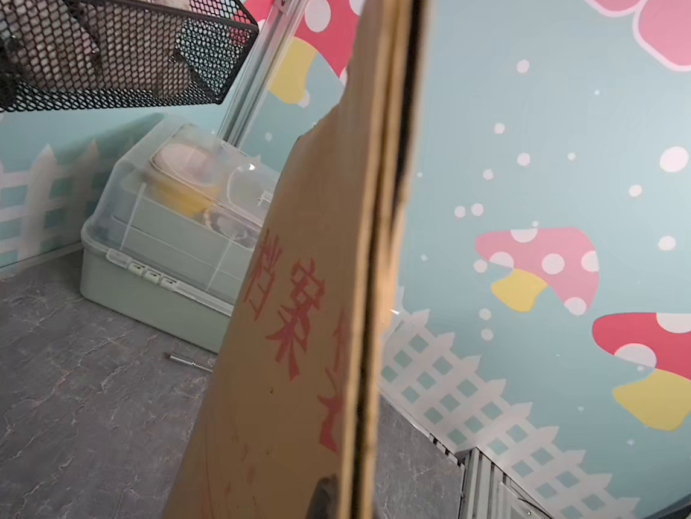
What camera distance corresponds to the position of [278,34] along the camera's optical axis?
0.69 metres

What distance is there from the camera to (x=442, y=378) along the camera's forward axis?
77.7cm

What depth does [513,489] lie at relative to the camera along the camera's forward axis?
0.78m

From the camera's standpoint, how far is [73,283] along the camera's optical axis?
1.824 feet

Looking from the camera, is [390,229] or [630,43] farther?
[630,43]

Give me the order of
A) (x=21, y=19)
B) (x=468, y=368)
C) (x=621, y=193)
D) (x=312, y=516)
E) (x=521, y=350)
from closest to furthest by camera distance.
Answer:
(x=312, y=516)
(x=21, y=19)
(x=621, y=193)
(x=521, y=350)
(x=468, y=368)

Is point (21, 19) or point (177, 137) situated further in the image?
point (177, 137)

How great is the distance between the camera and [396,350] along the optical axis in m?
0.80

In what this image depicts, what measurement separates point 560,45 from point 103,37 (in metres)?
0.56

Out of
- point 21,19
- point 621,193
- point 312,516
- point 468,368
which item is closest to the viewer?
point 312,516

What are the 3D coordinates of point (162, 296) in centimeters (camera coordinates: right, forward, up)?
(-24.1, 52.8, -4.6)

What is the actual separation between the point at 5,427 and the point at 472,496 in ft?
2.21

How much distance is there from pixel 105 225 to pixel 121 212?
0.090ft

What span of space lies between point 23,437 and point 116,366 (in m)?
0.12

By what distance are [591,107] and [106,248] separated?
0.66 metres

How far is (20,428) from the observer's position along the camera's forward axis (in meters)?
0.41

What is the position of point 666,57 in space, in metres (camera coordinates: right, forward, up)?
(0.405, 0.522, 0.237)

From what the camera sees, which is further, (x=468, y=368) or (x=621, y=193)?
(x=468, y=368)

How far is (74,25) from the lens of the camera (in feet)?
0.79

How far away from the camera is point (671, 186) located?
0.56 meters

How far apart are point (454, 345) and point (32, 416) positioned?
2.048 ft

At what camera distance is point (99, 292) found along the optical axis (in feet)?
1.75

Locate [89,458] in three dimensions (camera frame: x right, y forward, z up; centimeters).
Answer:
(-27.4, 42.4, -19.9)
